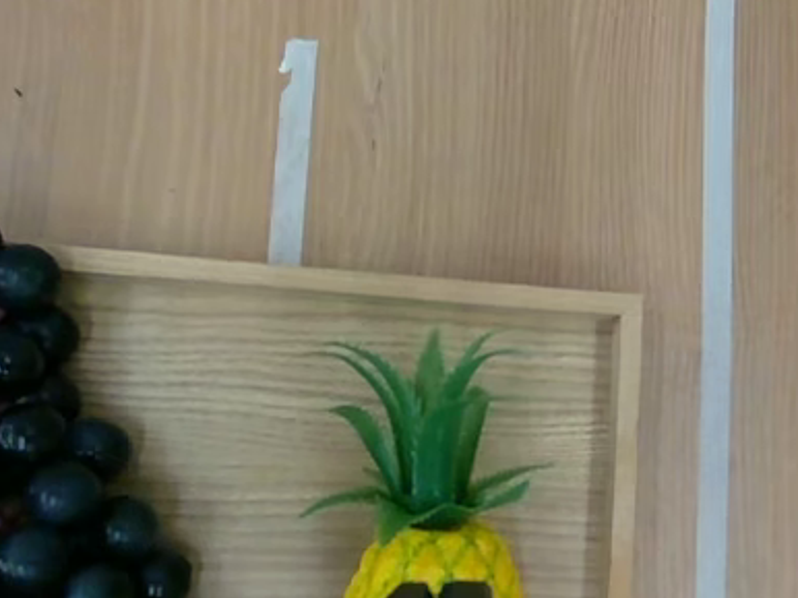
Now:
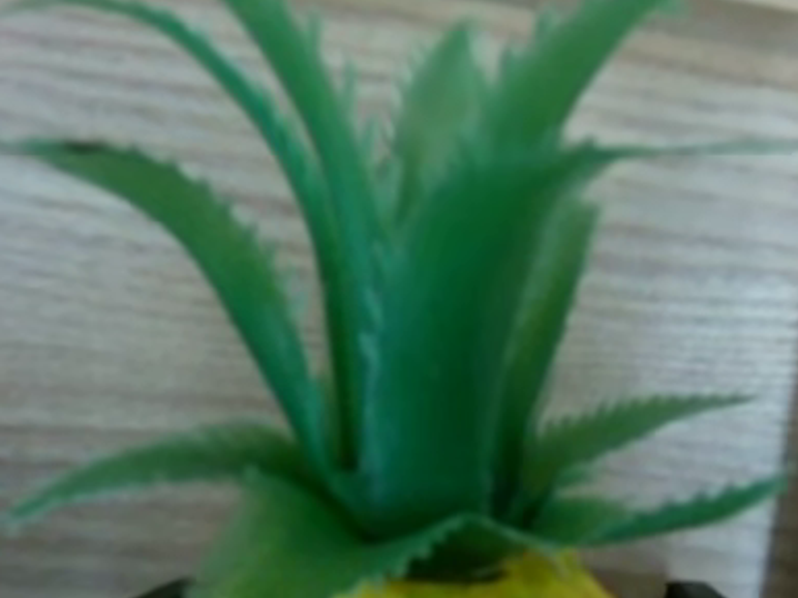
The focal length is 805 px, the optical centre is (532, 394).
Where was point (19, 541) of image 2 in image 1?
[261, 549]
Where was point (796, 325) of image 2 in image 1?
[589, 433]
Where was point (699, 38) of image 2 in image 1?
[534, 317]
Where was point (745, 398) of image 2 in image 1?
[568, 465]
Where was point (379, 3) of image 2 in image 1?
[401, 315]
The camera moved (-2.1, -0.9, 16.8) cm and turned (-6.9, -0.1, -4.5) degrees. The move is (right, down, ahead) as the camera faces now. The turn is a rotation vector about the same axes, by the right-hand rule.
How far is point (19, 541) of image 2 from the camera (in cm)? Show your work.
Same point in image 1: (261, 549)
Lens distortion: small
With the camera's turn undone = (261, 549) rotated by (6.9, 0.1, 4.5) degrees = (259, 429)
Parallax in x = 259 − 19 = 240 px
Pixels from centre = 259 − 532 = -273 px
Depth = (focal length × move right − pixels from centre × move ahead) ÷ parallax = (805 × (-2.1) − (-273) × 16.8) ÷ 240 = (-1690.5 − (-4586.4)) ÷ 240 = 2895.9 ÷ 240 = 12.1 cm
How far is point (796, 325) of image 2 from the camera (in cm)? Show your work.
Same point in image 1: (589, 433)
Lens distortion: small
With the camera's turn undone = (589, 433) rotated by (6.9, 0.1, 4.5) degrees = (591, 340)
Parallax in x = 591 − 796 = -205 px
Pixels from centre = 591 − 532 = 59 px
Depth = (focal length × move right − pixels from centre × move ahead) ÷ parallax = (805 × (-2.1) − 59 × 16.8) ÷ (-205) = (-1690.5 − 991.2) ÷ (-205) = -2681.7 ÷ (-205) = 13.1 cm
